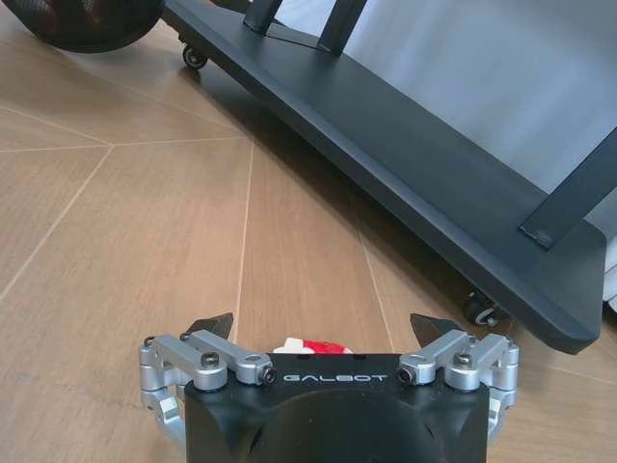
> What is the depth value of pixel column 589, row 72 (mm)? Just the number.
624
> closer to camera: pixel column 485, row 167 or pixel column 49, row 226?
pixel column 49, row 226
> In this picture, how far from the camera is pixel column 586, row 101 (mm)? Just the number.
635
